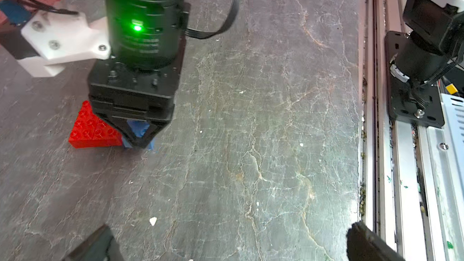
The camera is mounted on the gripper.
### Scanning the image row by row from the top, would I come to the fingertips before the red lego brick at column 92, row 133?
No

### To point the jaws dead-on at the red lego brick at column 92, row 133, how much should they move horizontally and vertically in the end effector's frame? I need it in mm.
Left: 187 mm, down: 93 mm

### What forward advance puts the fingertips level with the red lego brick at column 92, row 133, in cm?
20.5 cm

